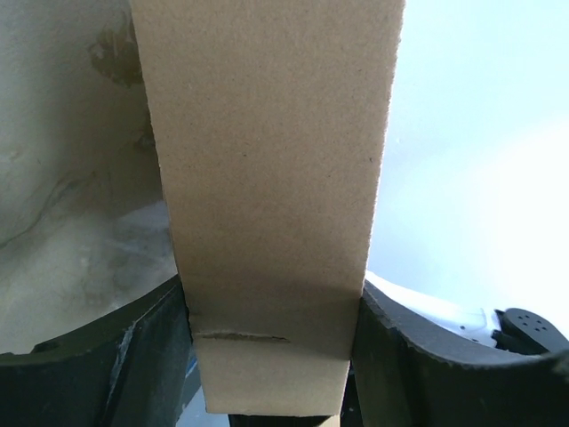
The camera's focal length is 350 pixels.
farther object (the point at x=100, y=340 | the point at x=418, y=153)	The point at x=418, y=153.
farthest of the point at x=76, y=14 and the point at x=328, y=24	The point at x=76, y=14.
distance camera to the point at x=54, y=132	0.151 m.
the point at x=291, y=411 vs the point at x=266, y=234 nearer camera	The point at x=266, y=234.
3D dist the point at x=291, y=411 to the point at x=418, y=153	0.683 m.
